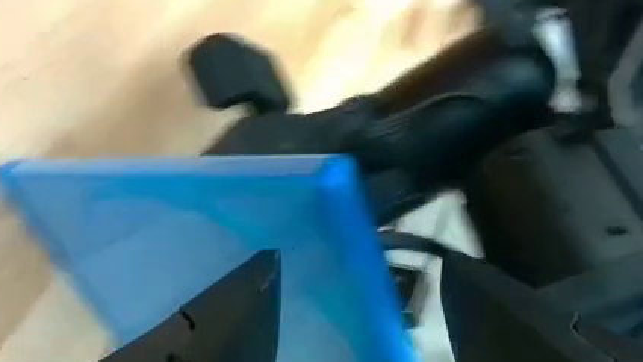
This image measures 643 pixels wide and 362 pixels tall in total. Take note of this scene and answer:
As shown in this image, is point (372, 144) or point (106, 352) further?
point (106, 352)

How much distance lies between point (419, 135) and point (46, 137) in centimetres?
18.4

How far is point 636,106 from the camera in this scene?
16.7cm

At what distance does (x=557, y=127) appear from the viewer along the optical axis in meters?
0.173

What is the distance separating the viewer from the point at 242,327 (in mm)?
71

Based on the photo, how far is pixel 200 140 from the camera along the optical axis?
12.14 inches

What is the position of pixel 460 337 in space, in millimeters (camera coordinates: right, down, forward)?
(27, 31, 95)

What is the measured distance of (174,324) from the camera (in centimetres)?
7.0

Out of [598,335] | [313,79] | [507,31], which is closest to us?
[598,335]

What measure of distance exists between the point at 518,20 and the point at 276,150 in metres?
0.105

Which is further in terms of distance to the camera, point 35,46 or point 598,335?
point 35,46

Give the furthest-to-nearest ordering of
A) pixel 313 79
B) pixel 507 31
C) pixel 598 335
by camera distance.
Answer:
pixel 313 79
pixel 507 31
pixel 598 335

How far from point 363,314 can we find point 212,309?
55mm

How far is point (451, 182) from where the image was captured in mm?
189

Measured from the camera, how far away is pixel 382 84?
1.577ft

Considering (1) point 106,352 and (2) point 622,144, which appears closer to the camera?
(2) point 622,144

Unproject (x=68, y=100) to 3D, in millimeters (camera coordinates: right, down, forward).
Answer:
(-131, -42, 254)

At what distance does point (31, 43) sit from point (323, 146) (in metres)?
0.157

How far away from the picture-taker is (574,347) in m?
0.065

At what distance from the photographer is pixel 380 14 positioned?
484mm

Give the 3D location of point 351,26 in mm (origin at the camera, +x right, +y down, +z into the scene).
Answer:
(27, -140, 446)

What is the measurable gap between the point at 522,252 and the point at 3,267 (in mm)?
227

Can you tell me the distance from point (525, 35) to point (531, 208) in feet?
0.228
